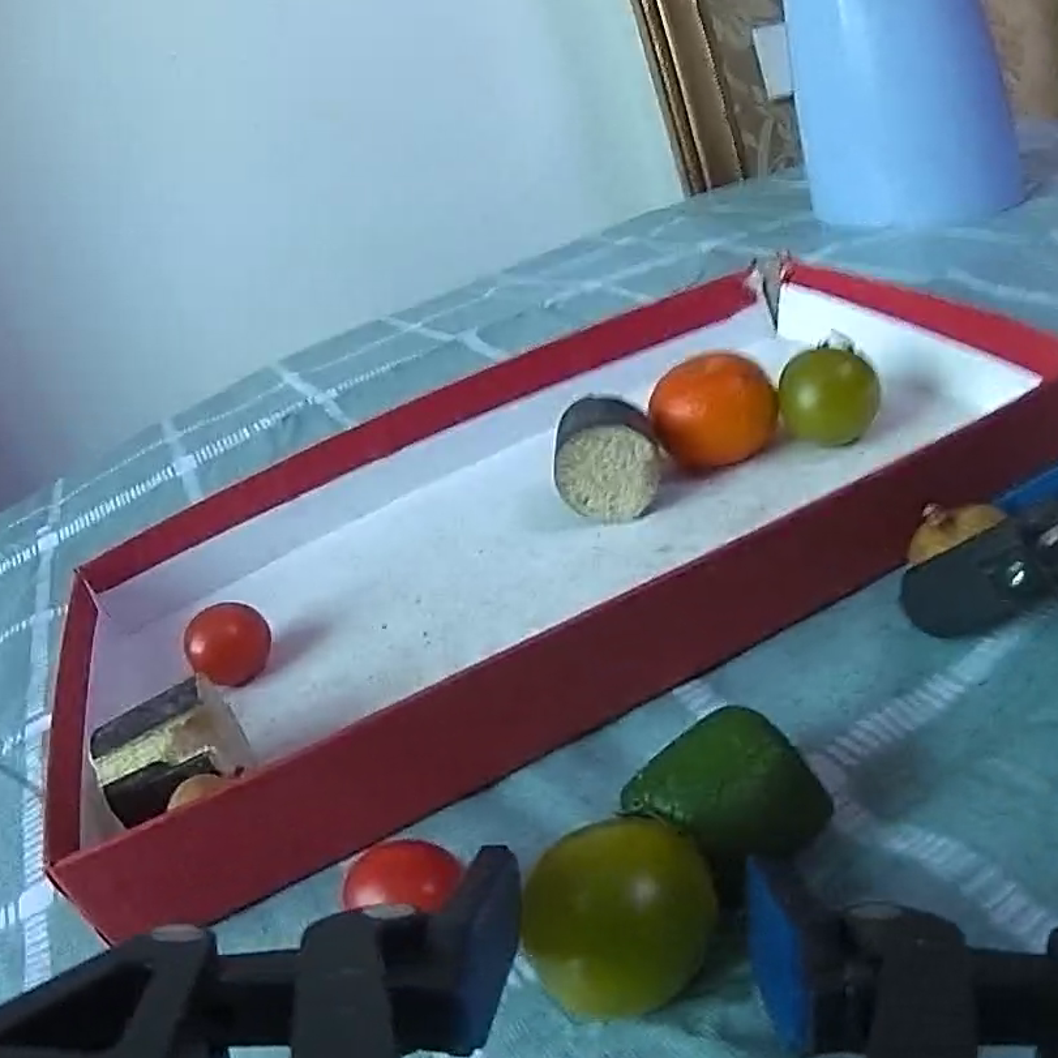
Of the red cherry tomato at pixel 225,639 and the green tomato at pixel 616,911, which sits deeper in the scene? the red cherry tomato
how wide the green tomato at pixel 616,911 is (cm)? 3.0 centimeters
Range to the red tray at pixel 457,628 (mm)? 283 millimeters
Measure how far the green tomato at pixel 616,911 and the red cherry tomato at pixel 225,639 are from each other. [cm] 18.8 centimeters
